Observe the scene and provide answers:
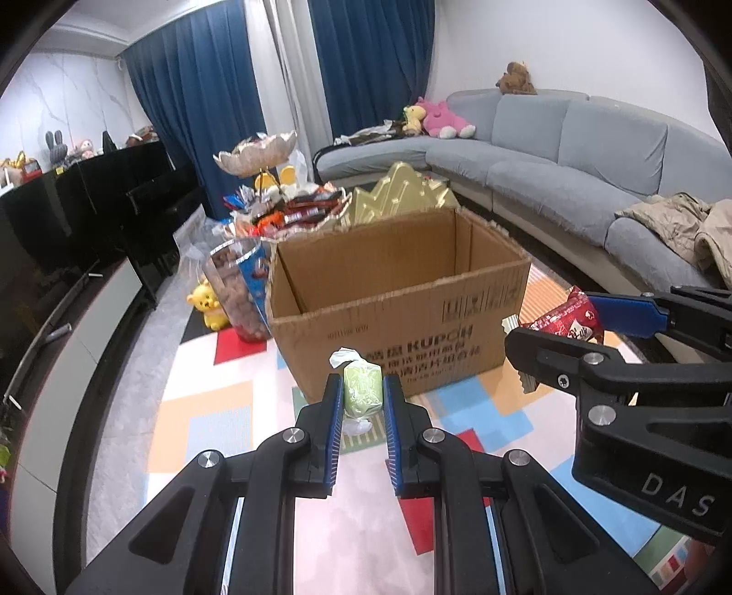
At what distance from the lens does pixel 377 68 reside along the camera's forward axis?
1.901 m

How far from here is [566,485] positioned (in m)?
0.181

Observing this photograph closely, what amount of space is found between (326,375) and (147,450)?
3.147 ft

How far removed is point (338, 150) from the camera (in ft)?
5.990

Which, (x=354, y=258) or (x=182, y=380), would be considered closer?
(x=354, y=258)

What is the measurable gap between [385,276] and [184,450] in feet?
1.177

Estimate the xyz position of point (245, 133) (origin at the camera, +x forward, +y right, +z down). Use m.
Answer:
(1.957, -1.032, -1.553)

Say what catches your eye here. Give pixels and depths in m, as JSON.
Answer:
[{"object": "red snack packet", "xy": [565, 316], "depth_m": 0.101}, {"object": "small green wrapped candy", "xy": [362, 389], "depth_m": 0.119}, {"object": "nut bag", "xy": [238, 289], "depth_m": 0.360}, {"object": "open brown cardboard box", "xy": [398, 293], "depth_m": 0.208}]

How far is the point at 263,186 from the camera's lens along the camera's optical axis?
45.55 inches

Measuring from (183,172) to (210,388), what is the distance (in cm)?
231.0

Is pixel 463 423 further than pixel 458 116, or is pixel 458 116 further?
pixel 458 116

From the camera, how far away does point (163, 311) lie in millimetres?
1383

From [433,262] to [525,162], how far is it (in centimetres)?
115.3

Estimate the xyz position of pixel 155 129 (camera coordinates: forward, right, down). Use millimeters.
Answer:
(1657, -1921, -1679)

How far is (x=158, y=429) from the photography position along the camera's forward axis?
1.005ft

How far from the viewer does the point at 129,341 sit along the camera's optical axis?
1186 millimetres

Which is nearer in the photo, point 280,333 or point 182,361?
point 280,333

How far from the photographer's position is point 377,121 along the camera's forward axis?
88.14 inches
